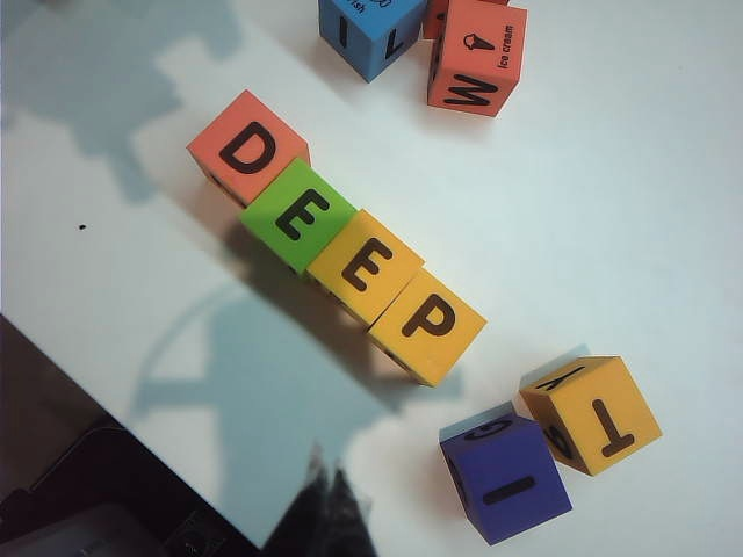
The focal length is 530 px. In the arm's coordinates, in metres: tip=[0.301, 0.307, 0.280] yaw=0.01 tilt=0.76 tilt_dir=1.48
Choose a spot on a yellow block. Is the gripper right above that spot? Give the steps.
Yellow block: at (426, 327)
Going straight down, the gripper lands at: (330, 414)
Gap right in the image ≈ 0.054 m
Gap up in the image ≈ 0.051 m
Image right, in the arm's axes = (cos(yaw), sin(yaw)) = (cos(0.01), sin(0.01)) = (1.000, 0.010)
Image up, in the arm's axes = (-sin(yaw), cos(yaw)) = (-0.010, 1.000)
Move = gap right · image right + gap up · image up = 0.054 · (1.000, 0.010) + 0.051 · (-0.010, 1.000) = (0.053, 0.052) m
New position = tip + move = (0.301, 0.307) + (0.053, 0.052) = (0.354, 0.359) m
Distance to move = √(0.053² + 0.052²) = 0.074 m
Lined up (within 0.02 m)? 0.074 ≥ 0.02, so no
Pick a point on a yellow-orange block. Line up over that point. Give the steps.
Yellow-orange block: at (589, 406)
Going straight down, the gripper lands at: (330, 414)
Gap right in the image ≈ 0.148 m
Gap up in the image ≈ 0.010 m
Image right, in the arm's axes = (cos(yaw), sin(yaw)) = (cos(0.01), sin(0.01)) = (1.000, 0.010)
Image up, in the arm's axes = (-sin(yaw), cos(yaw)) = (-0.010, 1.000)
Move = gap right · image right + gap up · image up = 0.148 · (1.000, 0.010) + 0.010 · (-0.010, 1.000) = (0.148, 0.011) m
New position = tip + move = (0.301, 0.307) + (0.148, 0.011) = (0.449, 0.318) m
Distance to move = √(0.148² + 0.011²) = 0.148 m
Lined up before the move (within 0.02 m)? 0.148 ≥ 0.02, so no
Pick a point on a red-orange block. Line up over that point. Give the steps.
Red-orange block: at (478, 51)
Going straight down, the gripper lands at: (330, 414)
Gap right in the image ≈ 0.085 m
Gap up in the image ≈ 0.226 m
Image right, in the arm's axes = (cos(yaw), sin(yaw)) = (cos(0.01), sin(0.01)) = (1.000, 0.010)
Image up, in the arm's axes = (-sin(yaw), cos(yaw)) = (-0.010, 1.000)
Move = gap right · image right + gap up · image up = 0.085 · (1.000, 0.010) + 0.226 · (-0.010, 1.000) = (0.083, 0.227) m
New position = tip + move = (0.301, 0.307) + (0.083, 0.227) = (0.384, 0.534) m
Distance to move = √(0.083² + 0.227²) = 0.242 m
Lined up before the move (within 0.02 m)? 0.242 ≥ 0.02, so no
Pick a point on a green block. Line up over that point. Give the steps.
Green block: at (297, 214)
Going straight down, the gripper lands at: (330, 414)
Gap right in the image ≈ -0.023 m
Gap up in the image ≈ 0.116 m
Image right, in the arm's axes = (cos(yaw), sin(yaw)) = (cos(0.01), sin(0.01)) = (1.000, 0.010)
Image up, in the arm's axes = (-sin(yaw), cos(yaw)) = (-0.010, 1.000)
Move = gap right · image right + gap up · image up = -0.023 · (1.000, 0.010) + 0.116 · (-0.010, 1.000) = (-0.024, 0.116) m
New position = tip + move = (0.301, 0.307) + (-0.024, 0.116) = (0.277, 0.423) m
Distance to move = √((-0.024)² + 0.116²) = 0.118 m
Lined up before the move (within 0.02 m)? 0.118 ≥ 0.02, so no
